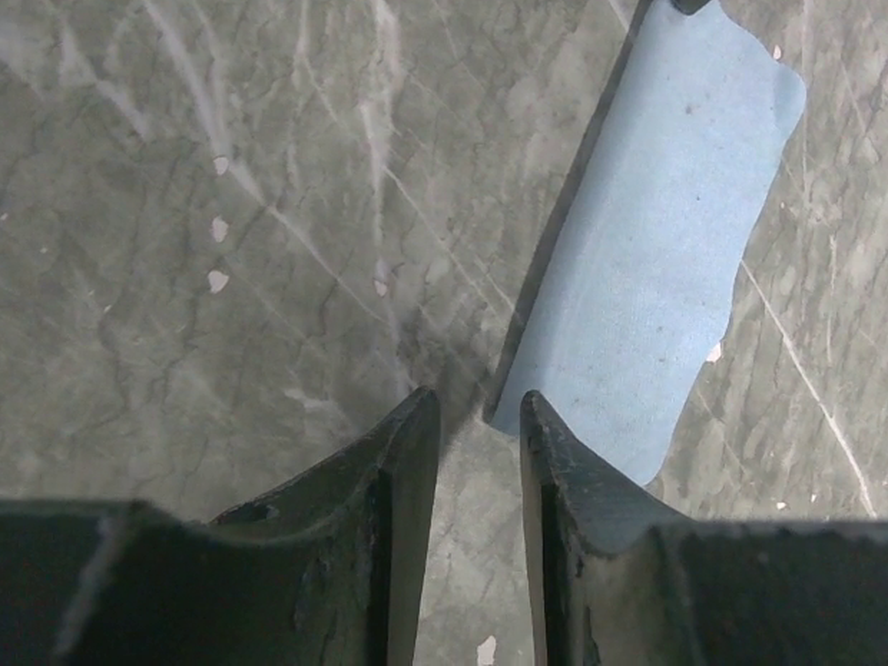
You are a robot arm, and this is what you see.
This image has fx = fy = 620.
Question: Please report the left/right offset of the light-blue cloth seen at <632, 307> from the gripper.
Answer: 4.3 centimeters right.

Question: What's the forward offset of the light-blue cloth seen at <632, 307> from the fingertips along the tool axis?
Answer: 3.6 centimeters.

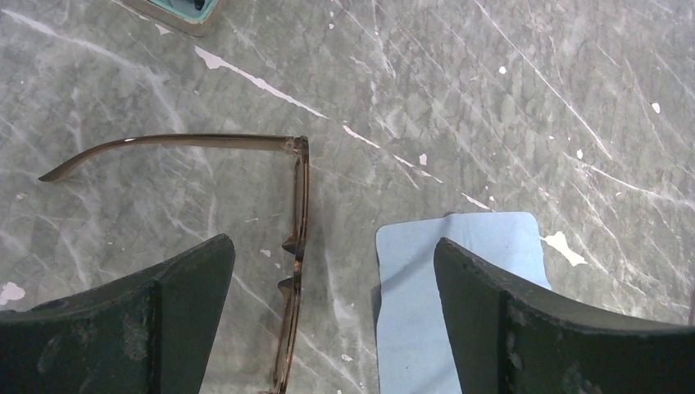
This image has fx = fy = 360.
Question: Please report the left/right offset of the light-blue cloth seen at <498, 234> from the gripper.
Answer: 11.8 centimeters right.

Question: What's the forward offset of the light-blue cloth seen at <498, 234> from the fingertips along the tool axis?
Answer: 6.5 centimeters.

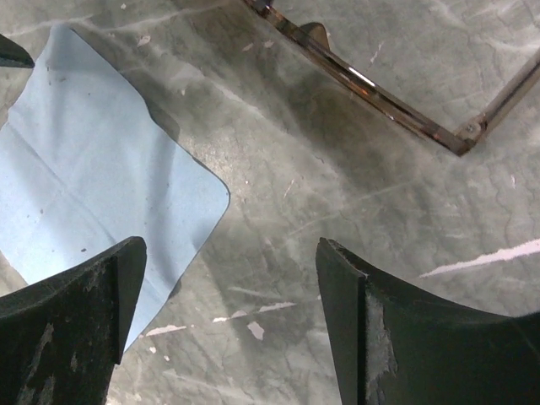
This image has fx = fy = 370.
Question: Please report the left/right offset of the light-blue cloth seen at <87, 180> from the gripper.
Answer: 7.7 centimeters left.

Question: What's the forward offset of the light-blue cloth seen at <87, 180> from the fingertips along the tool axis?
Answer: 4.9 centimeters.

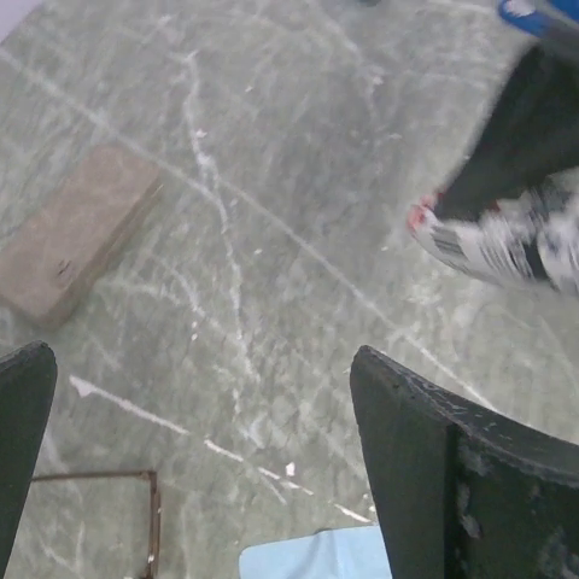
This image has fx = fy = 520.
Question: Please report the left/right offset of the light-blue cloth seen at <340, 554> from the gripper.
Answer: 8.5 centimeters right.

